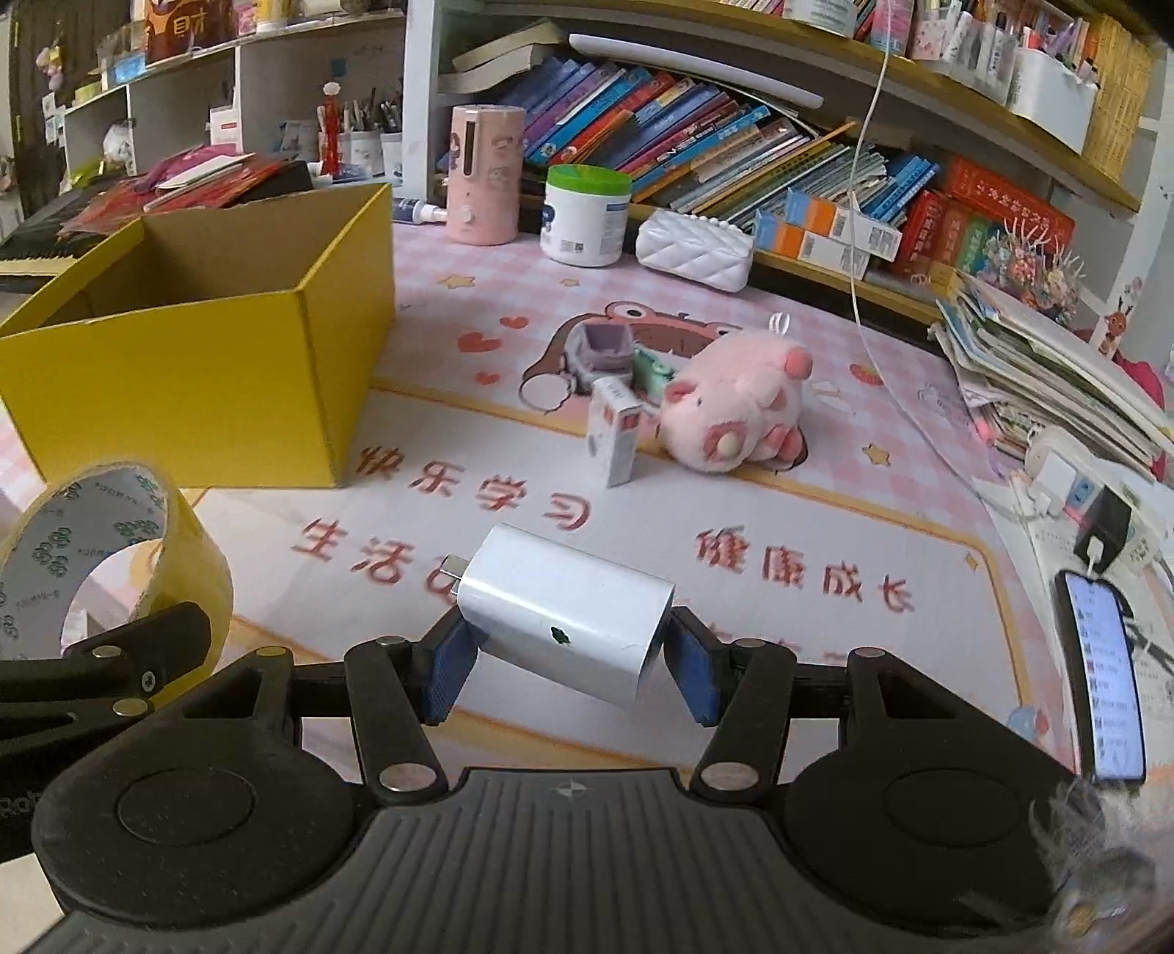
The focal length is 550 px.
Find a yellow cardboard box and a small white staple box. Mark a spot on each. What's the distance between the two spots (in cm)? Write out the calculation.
Yellow cardboard box: pixel (210, 346), depth ≈ 20.9 cm
Small white staple box: pixel (613, 419), depth ≈ 27.8 cm
Gap across the image ≈ 19.2 cm
Depth gap = 27.8 − 20.9 = 6.9 cm
Straight-line distance = √(gap across the image² + depth gap²) = √(19.2² + 6.9²) = 20.4 cm
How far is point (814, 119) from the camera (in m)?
0.525
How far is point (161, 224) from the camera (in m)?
0.326
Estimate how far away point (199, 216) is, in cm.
33.2
